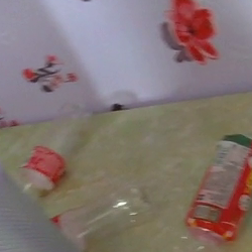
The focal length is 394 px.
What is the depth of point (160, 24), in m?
0.590
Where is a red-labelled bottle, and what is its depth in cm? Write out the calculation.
Location: (226, 191)
Opposite edges: (189, 211), (238, 233)
Span in the image = sqrt((238 - 189)^2 + (233 - 211)^2) = 54 px
Actual span ≈ 6.0 cm
Depth = focal length * actual span / span in the image = 394 * 6.0 / 54 = 43.8 cm
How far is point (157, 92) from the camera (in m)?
0.699
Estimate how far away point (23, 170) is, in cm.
63.6
